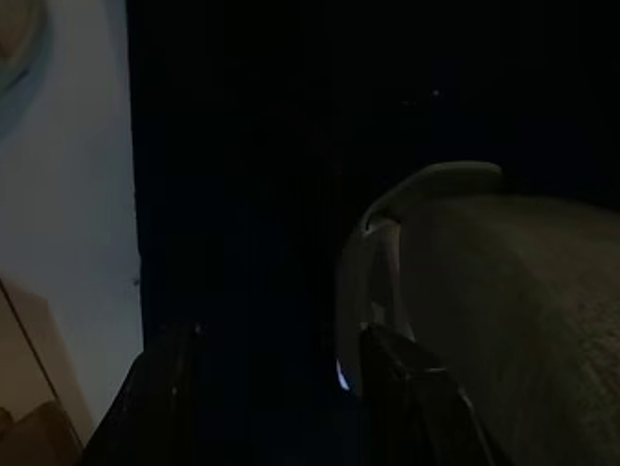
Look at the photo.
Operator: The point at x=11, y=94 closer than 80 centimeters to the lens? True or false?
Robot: true
